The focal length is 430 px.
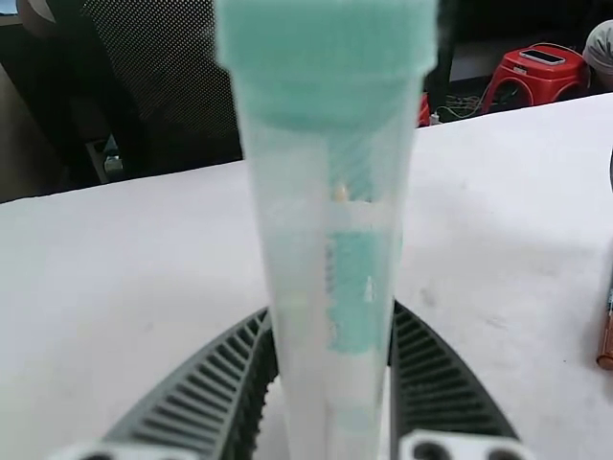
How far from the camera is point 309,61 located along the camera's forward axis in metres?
0.102

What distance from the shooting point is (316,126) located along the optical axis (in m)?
0.110

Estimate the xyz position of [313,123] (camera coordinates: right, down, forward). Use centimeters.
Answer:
(0.4, -2.6, 11.0)

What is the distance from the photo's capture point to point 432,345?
14.5cm

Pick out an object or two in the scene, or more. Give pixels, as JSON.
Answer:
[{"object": "red stool", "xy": [536, 67]}, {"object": "dark mesh panel", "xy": [145, 78]}]

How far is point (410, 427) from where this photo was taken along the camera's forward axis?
11.2 cm

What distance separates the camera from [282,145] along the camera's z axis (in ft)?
0.378

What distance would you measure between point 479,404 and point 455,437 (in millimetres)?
21

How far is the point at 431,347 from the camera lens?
0.473 feet

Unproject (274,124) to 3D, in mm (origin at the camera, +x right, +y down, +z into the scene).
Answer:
(-6, -26, 112)

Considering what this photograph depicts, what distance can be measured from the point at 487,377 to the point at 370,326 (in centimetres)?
15.6

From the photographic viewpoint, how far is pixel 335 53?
0.100 meters

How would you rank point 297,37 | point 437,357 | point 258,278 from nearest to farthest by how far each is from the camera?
point 297,37 < point 437,357 < point 258,278

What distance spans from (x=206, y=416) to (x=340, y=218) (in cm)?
6.5

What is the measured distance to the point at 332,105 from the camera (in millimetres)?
106

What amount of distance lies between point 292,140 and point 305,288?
49 mm

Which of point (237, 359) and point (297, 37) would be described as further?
point (237, 359)

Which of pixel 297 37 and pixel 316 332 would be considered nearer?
pixel 297 37
